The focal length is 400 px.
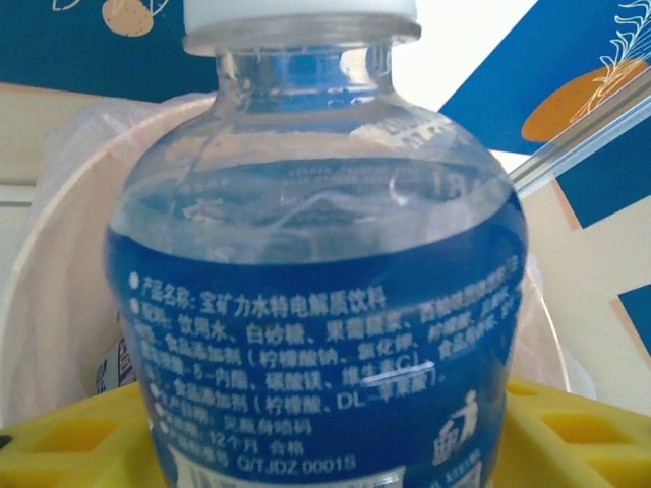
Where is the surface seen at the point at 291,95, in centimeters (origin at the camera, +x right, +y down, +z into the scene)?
(-0.6, -2.5, 6.8)

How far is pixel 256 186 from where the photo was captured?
2.39 inches

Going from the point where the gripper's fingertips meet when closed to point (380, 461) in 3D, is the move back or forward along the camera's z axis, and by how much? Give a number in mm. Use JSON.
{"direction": "back", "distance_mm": 38}

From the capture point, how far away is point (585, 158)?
0.620 meters

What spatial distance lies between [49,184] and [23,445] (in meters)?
0.121

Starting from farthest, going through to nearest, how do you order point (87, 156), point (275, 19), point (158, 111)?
point (158, 111)
point (87, 156)
point (275, 19)

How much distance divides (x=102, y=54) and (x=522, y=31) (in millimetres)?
404

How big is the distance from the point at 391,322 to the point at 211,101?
179 mm

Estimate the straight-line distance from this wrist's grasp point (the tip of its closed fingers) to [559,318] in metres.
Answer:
0.694

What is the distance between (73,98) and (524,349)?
42.0 centimetres

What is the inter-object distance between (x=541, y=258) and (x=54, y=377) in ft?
2.355

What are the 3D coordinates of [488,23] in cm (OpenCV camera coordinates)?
(16.2, -21.8, 39.4)

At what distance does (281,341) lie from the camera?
0.169 ft

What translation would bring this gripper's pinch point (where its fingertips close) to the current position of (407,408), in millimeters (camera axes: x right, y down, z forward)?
(10, -12, -39)

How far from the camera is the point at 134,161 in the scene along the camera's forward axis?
174 millimetres

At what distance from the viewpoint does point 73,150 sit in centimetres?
16.0

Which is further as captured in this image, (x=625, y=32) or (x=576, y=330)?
(x=576, y=330)

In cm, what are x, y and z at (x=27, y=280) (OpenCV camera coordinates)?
(-10.0, 1.2, 13.3)

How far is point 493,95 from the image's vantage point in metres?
0.496

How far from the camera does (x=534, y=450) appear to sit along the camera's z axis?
2.53 inches

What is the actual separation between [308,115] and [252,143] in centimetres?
1.1

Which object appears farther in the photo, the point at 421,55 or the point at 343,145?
the point at 421,55

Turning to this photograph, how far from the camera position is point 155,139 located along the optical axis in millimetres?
180

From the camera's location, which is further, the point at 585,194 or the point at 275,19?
the point at 585,194

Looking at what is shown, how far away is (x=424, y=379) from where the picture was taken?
5.5 cm

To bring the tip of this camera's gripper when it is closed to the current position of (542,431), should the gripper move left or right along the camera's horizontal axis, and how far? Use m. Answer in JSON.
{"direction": "right", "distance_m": 0.033}

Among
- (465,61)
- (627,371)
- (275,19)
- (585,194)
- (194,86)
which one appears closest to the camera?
(275,19)
